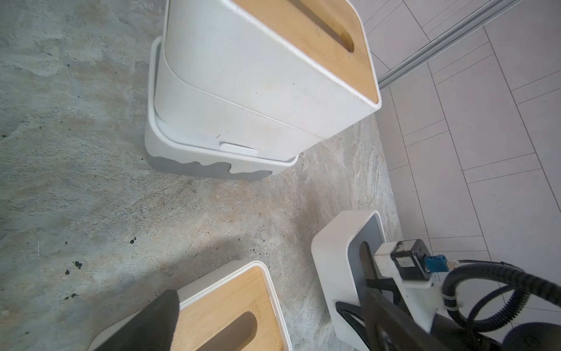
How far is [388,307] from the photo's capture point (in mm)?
77

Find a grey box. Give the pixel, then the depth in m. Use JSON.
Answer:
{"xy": [333, 252], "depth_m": 0.280}

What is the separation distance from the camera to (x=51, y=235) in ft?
0.602

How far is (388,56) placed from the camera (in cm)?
65.0

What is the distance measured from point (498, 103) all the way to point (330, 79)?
0.693m

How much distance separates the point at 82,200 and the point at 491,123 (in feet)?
2.862

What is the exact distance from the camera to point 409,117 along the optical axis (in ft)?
2.232

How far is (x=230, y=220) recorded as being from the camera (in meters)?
0.290

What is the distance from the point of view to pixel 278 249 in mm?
327

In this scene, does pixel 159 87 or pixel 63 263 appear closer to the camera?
pixel 159 87

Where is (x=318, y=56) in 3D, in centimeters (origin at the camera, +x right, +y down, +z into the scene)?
(3.2, -8.4, 13.8)

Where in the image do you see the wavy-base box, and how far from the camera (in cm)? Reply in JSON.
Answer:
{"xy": [210, 165], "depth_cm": 23.6}

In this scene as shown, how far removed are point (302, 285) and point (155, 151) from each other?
11.57 inches

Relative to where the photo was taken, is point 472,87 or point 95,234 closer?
point 95,234

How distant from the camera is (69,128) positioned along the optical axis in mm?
210

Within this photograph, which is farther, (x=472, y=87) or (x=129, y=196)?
(x=472, y=87)

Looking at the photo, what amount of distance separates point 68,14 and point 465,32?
898 millimetres

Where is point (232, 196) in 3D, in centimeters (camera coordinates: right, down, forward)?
(-6.1, 1.7, 30.2)

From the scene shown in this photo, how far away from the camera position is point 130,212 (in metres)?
0.223
